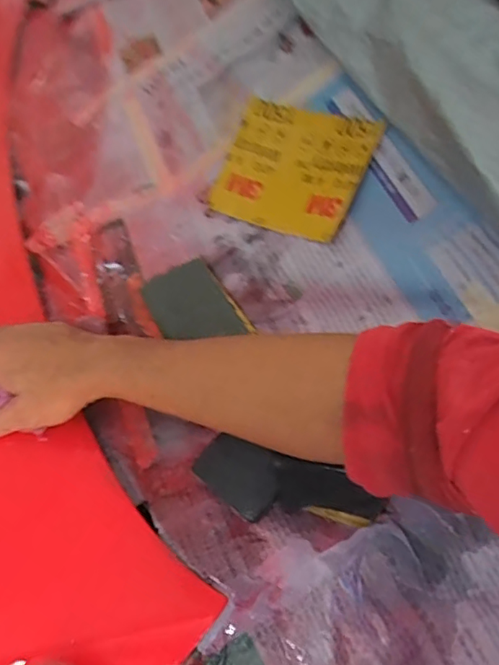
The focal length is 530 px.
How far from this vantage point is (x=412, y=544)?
1.255 ft

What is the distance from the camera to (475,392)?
0.27 m

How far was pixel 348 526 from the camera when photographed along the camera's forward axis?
399mm

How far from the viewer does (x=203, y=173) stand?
0.54 m

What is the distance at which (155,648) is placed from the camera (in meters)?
0.38

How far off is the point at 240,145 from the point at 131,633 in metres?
0.42

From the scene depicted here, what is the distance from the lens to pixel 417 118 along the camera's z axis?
417 millimetres

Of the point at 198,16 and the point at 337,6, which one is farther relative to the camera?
the point at 198,16

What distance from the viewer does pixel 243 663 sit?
1.216 feet

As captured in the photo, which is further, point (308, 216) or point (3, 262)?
point (3, 262)

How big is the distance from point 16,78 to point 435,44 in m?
0.61

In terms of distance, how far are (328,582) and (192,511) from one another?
0.12 metres

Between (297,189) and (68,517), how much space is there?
0.34m

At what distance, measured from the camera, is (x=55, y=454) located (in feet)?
1.47

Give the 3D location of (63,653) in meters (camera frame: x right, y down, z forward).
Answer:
(-0.133, 0.229, 0.382)

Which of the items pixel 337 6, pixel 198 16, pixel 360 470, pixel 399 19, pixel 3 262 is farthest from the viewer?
pixel 198 16

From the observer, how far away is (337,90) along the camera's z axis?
484 mm

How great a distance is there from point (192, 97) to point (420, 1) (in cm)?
26.4

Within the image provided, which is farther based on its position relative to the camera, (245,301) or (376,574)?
(245,301)

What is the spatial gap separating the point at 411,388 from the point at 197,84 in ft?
1.50

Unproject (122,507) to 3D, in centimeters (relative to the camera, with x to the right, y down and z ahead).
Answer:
(-10.0, 13.8, 42.1)

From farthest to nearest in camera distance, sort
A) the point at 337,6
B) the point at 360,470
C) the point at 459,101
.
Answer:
1. the point at 337,6
2. the point at 459,101
3. the point at 360,470

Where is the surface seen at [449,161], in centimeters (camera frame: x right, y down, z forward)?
(14.9, -12.8, 39.9)
